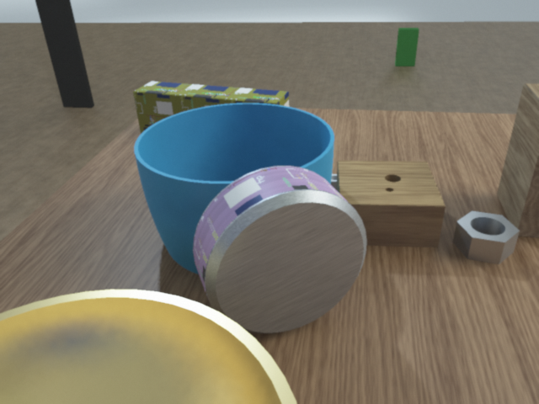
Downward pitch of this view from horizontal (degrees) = 31
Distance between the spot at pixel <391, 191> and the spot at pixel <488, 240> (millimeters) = 67
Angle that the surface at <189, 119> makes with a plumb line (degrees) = 0
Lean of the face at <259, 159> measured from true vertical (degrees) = 8
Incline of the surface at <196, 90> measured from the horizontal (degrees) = 0
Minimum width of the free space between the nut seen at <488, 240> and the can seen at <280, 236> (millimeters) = 86
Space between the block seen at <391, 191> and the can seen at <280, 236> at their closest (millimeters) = 35
